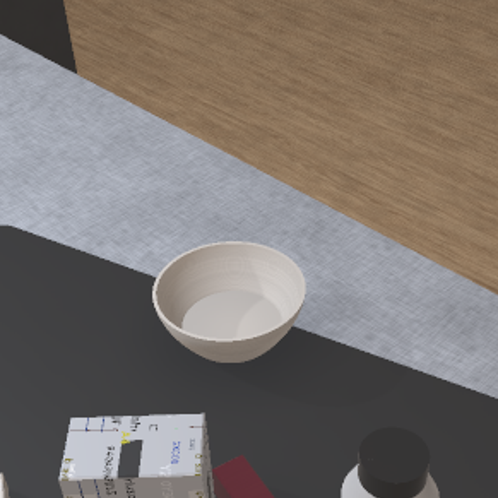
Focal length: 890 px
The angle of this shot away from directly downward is 52 deg.
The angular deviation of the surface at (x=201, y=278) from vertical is 28 deg.
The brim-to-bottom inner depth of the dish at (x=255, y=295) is 29 mm.
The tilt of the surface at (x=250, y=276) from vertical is 30 deg.
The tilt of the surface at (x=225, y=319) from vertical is 90 deg.
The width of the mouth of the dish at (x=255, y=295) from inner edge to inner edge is 89 mm.
